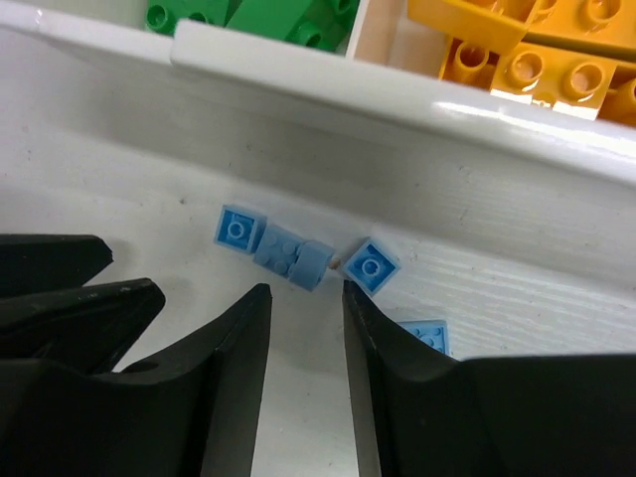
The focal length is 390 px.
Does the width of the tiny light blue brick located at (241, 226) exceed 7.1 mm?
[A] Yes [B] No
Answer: [A] Yes
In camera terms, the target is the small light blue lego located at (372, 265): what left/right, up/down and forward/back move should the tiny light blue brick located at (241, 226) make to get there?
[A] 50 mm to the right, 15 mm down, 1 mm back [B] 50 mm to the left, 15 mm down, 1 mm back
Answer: [A] 50 mm to the right, 15 mm down, 1 mm back
